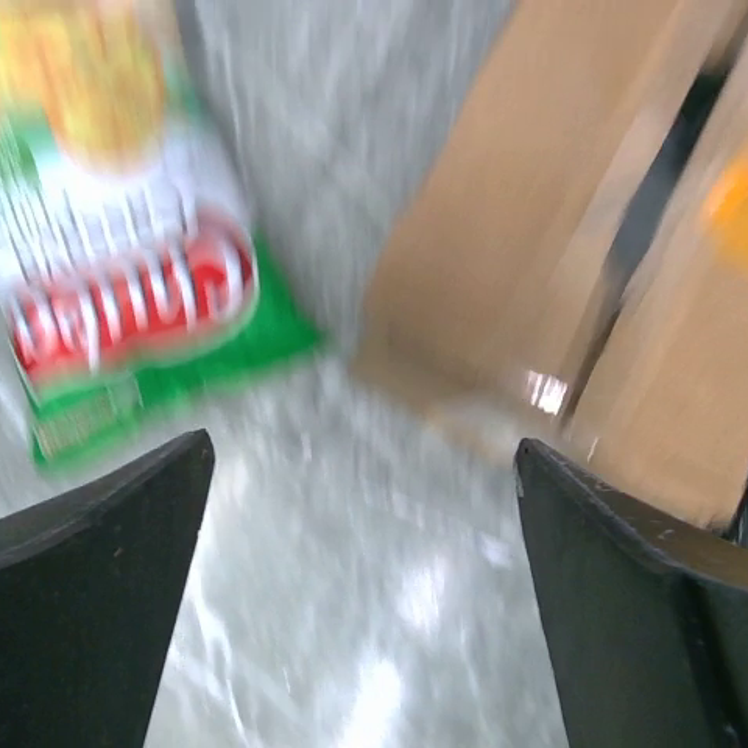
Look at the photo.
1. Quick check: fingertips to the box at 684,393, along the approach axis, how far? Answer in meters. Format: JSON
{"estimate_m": 0.061}
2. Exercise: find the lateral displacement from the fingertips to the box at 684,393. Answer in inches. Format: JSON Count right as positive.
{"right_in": 4.6}
